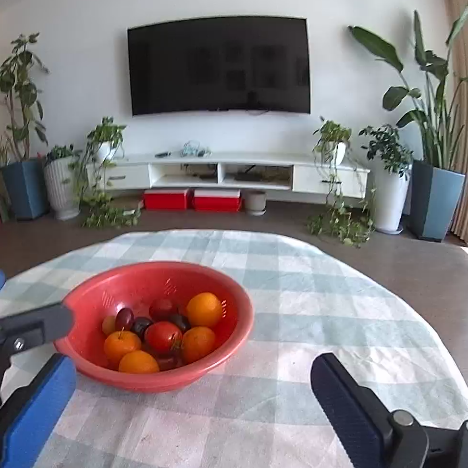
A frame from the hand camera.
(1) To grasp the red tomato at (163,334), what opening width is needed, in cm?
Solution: 3.2 cm.
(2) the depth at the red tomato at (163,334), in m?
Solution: 0.268 m.
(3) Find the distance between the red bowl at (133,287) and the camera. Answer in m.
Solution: 0.358 m.
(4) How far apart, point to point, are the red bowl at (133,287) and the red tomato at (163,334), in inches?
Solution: 4.2 in.
